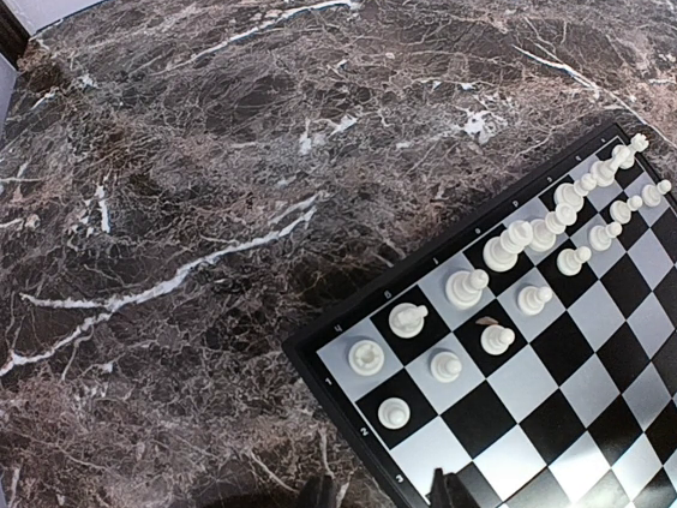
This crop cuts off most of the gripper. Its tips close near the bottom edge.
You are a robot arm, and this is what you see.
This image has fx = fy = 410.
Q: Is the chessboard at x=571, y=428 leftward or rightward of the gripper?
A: Going by the photo, right.
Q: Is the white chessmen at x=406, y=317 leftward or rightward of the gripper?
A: Going by the photo, right.
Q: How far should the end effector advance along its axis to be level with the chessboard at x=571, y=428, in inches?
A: Around 3.5 inches forward.
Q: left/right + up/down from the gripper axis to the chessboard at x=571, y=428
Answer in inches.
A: Move the gripper 4.3 inches right and 3.0 inches down.
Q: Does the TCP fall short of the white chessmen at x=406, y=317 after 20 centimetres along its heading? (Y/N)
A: N
